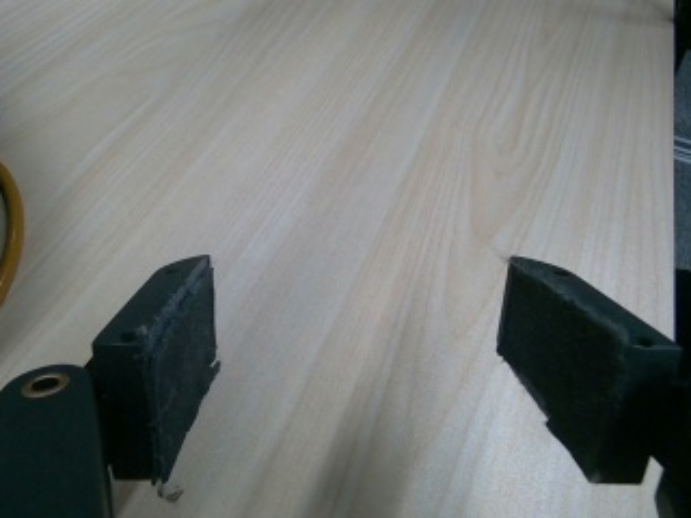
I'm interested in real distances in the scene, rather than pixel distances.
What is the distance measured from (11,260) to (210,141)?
0.09m

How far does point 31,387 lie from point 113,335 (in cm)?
1.3

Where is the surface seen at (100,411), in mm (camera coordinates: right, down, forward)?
(-35, 22, 64)

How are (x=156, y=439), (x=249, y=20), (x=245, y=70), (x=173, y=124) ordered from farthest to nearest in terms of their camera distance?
(x=249, y=20), (x=245, y=70), (x=173, y=124), (x=156, y=439)

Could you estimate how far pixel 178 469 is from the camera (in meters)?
0.12

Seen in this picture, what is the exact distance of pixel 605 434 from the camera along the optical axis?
0.07 meters

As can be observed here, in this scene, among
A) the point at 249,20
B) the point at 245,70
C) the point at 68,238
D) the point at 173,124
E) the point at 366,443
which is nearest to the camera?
the point at 366,443

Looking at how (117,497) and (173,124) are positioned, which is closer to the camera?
(117,497)

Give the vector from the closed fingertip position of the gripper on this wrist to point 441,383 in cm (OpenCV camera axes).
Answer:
(2.6, 3.2, 3.3)

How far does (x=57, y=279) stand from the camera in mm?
153

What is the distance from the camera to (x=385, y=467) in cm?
13.0

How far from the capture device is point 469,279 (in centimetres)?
16.9

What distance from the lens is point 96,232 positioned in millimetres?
165

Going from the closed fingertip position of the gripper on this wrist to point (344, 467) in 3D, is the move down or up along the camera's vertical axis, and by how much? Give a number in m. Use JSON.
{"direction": "down", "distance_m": 0.051}

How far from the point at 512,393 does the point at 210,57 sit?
0.671 ft

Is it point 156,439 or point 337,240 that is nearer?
point 156,439

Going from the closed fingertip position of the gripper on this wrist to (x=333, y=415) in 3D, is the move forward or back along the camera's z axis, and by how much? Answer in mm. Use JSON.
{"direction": "forward", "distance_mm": 24}

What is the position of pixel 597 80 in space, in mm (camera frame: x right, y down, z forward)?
(129, -92, 247)

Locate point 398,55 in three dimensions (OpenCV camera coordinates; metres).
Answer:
(0.027, -0.106, 0.245)

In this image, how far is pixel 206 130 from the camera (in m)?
0.20

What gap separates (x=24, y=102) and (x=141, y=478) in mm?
202

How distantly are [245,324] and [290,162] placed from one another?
0.08 m

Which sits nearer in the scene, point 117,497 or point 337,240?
point 117,497

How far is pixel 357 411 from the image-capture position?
13.9 centimetres

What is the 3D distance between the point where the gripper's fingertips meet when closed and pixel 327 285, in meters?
0.05

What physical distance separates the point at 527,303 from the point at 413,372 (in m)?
0.06

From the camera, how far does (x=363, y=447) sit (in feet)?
0.44
